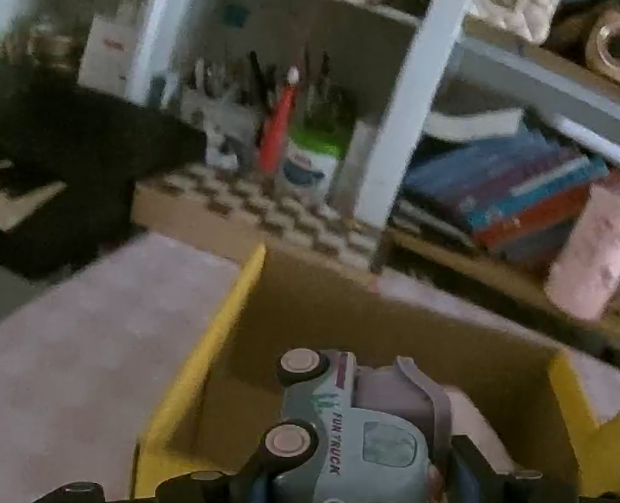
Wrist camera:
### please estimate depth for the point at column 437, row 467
~11.7cm.

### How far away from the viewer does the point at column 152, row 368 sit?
~42.2cm.

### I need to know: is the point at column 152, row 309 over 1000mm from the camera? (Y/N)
N.

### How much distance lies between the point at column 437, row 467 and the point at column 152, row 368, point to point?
~34.1cm.

